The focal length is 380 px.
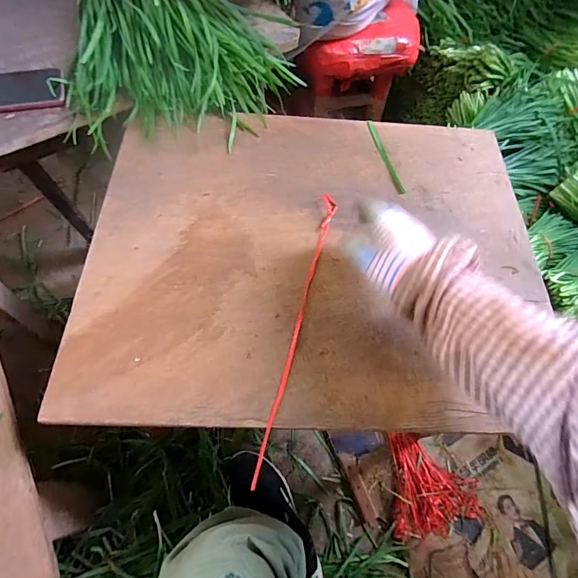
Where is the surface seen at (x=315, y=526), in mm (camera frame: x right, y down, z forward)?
(50, 452, 718)

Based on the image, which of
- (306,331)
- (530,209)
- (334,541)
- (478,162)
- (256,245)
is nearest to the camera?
(306,331)

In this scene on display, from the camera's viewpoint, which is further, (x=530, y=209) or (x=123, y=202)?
(x=530, y=209)

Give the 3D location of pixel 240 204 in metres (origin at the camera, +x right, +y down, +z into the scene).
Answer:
(-0.067, -0.116, 0.522)

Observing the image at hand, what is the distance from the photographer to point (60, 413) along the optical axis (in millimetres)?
386

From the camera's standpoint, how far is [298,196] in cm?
53.6

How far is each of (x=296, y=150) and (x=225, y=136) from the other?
112 mm

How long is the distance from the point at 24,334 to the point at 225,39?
0.62m

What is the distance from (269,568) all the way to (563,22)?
4.886 feet

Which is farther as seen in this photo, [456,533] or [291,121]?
[456,533]

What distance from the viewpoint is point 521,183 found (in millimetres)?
869

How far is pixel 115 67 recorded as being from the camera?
591 mm

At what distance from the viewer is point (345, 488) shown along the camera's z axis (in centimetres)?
74.9

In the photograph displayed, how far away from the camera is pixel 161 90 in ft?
1.93

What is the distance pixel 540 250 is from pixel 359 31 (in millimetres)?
639

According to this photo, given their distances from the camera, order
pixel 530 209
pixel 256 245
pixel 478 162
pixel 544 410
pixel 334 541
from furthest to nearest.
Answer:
pixel 530 209, pixel 334 541, pixel 478 162, pixel 256 245, pixel 544 410

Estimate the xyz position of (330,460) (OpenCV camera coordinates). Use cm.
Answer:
(8.5, 34.9, 76.9)

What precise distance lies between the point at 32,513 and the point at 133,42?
0.66 metres

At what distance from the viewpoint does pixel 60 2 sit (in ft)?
2.31

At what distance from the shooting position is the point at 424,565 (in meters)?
0.70

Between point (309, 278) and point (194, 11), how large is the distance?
1.633ft

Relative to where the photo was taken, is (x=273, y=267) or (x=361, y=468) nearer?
(x=273, y=267)

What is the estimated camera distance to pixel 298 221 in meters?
0.52
